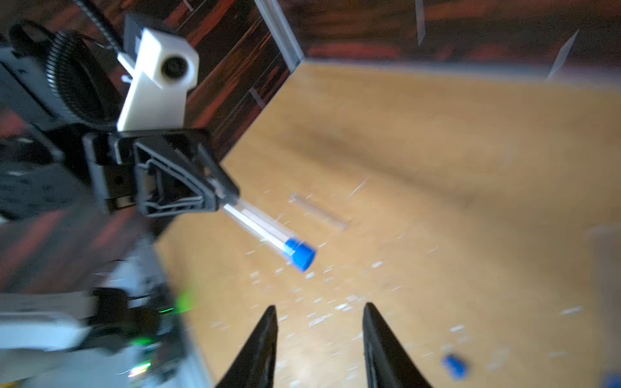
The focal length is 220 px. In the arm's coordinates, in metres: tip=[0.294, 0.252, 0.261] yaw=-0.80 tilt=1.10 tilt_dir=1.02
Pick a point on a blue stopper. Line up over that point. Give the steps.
Blue stopper: at (302, 256)
Where the gripper would land: (399, 336)
Offset right in the picture ≈ -0.025 m
Offset up in the picture ≈ 0.037 m
Picture right, in the arm's axes = (cos(yaw), sin(yaw)) = (cos(-0.80), sin(-0.80)) = (0.697, -0.717)
Picture up, in the arm's axes = (-sin(yaw), cos(yaw)) = (0.717, 0.697)
Move = offset right · picture right + offset up · picture up = -0.025 · (0.697, -0.717) + 0.037 · (0.717, 0.697) = (0.009, 0.044) m
Target = tip + move = (0.294, 0.252) + (0.009, 0.044) = (0.303, 0.296) m
Length of the move = √(0.009² + 0.044²) = 0.045 m
Already lined up (within 0.02 m)? 0.045 ≥ 0.02, so no
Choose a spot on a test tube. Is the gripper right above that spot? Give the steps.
Test tube: at (255, 221)
Where the gripper would land: (399, 336)
Offset right in the picture ≈ -0.061 m
Offset up in the picture ≈ 0.063 m
Picture right, in the arm's axes = (cos(yaw), sin(yaw)) = (cos(-0.80), sin(-0.80)) = (0.697, -0.717)
Picture up, in the arm's axes = (-sin(yaw), cos(yaw)) = (0.717, 0.697)
Move = offset right · picture right + offset up · picture up = -0.061 · (0.697, -0.717) + 0.063 · (0.717, 0.697) = (0.003, 0.088) m
Target = tip + move = (0.294, 0.252) + (0.003, 0.088) = (0.297, 0.340) m
Length of the move = √(0.003² + 0.088²) = 0.088 m
Lined up (within 0.02 m)? 0.088 ≥ 0.02, so no
